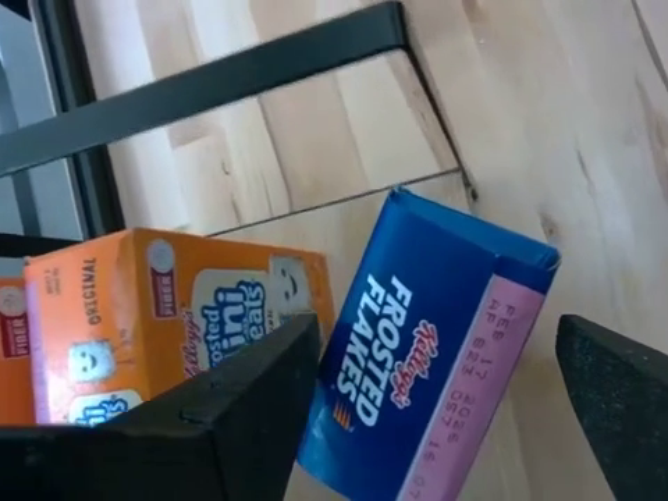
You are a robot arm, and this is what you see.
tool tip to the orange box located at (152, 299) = 0.080 m
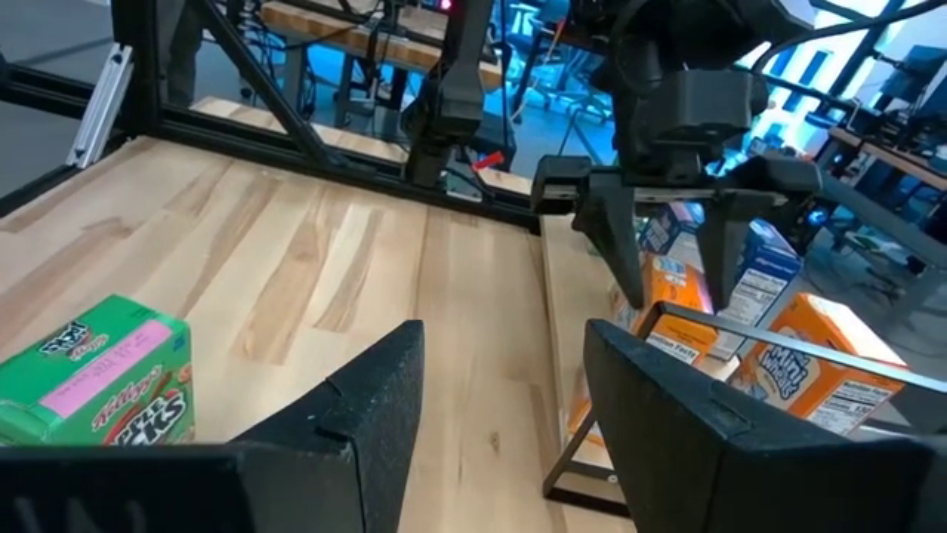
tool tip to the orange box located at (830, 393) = 0.305 m
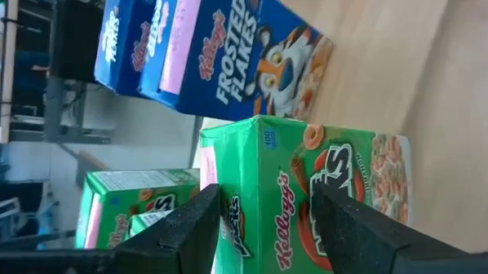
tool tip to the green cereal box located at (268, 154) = 0.024 m
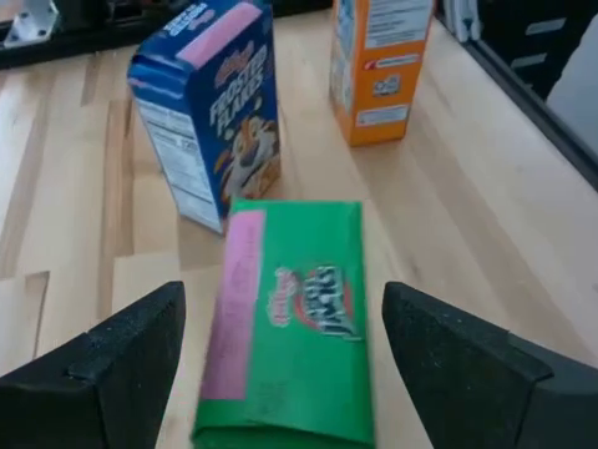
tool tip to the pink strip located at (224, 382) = 0.028 m
